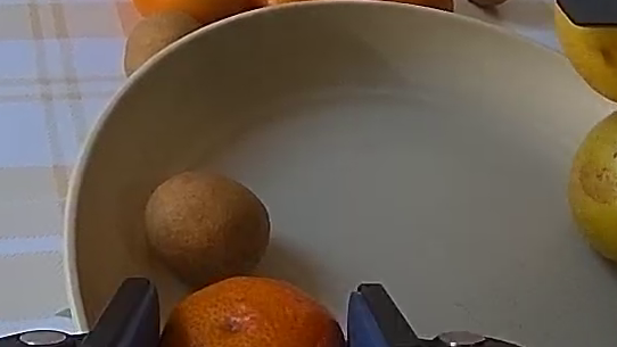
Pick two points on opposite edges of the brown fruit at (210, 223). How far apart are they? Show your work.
Physical size ≈ 2.8 cm
Endpoints: (147, 242), (265, 208)
Size in pixels = √((265 - 147)² + (242 - 208)²) = 123 px
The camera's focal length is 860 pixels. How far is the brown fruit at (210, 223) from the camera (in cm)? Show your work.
Distance = focal length × physical size / size in pixels = 860 × 2.8 / 123 = 19.6 cm
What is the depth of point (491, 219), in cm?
23.5
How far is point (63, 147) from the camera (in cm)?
23.1
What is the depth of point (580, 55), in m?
0.20
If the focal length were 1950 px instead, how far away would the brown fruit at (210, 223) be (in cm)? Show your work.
Distance = focal length × physical size / size in pixels = 1950 × 2.8 / 123 = 44.4 cm
